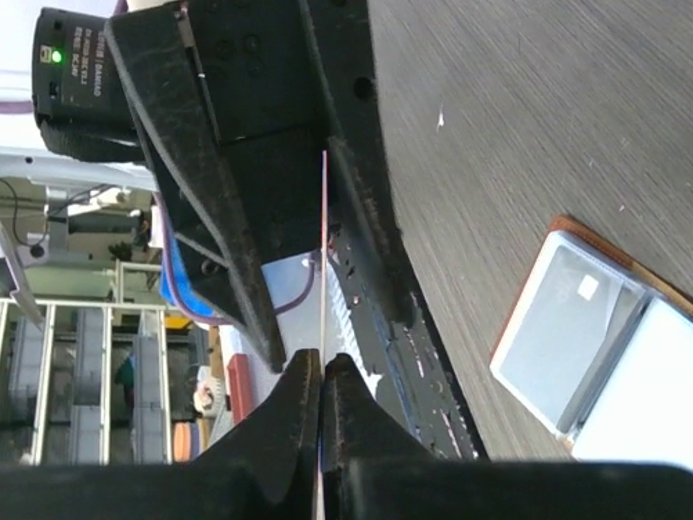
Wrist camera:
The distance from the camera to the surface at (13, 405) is 3.931 m.
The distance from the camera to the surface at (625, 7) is 0.316 m.
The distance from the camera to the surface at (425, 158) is 0.491 m.
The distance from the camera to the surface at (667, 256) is 0.280 m.
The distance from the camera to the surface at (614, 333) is 0.287 m.
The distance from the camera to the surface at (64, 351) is 4.274 m.
